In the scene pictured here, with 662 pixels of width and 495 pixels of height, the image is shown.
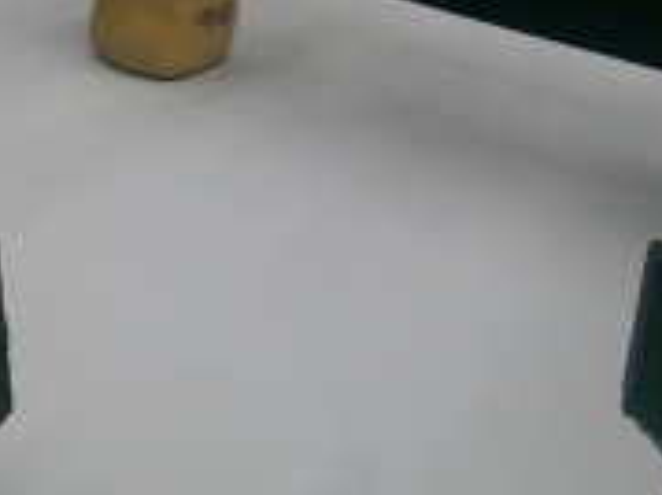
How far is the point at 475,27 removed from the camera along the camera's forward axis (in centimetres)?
59.0

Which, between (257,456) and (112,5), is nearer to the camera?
(257,456)

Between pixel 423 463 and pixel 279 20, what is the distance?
1.204 ft

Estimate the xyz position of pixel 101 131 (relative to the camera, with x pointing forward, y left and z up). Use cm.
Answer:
(36.4, 10.7, 5.4)

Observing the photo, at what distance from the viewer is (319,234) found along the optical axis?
1.072ft

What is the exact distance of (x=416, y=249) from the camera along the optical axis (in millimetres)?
332

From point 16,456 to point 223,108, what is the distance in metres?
0.238

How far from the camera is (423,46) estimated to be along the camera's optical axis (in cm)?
53.6

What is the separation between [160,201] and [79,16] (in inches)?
8.34

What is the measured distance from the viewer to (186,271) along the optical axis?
289 mm

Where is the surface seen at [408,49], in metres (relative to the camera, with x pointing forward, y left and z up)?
(0.527, -0.049, 0.129)

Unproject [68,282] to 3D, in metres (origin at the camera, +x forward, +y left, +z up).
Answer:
(0.271, 0.091, -0.012)

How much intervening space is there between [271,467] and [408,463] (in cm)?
4.0

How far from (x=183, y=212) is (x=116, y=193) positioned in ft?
0.097

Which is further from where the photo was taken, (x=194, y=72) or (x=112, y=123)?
(x=194, y=72)

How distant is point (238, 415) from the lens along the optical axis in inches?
9.35

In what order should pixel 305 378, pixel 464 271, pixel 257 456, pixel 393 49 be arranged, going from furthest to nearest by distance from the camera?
1. pixel 393 49
2. pixel 464 271
3. pixel 305 378
4. pixel 257 456

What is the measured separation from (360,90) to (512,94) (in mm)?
99

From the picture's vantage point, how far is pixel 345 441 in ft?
0.780

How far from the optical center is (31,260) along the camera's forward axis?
10.89 inches

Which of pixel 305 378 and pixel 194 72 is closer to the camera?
pixel 305 378

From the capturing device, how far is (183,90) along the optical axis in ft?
1.358

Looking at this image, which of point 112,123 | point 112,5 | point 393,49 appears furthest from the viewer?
point 393,49
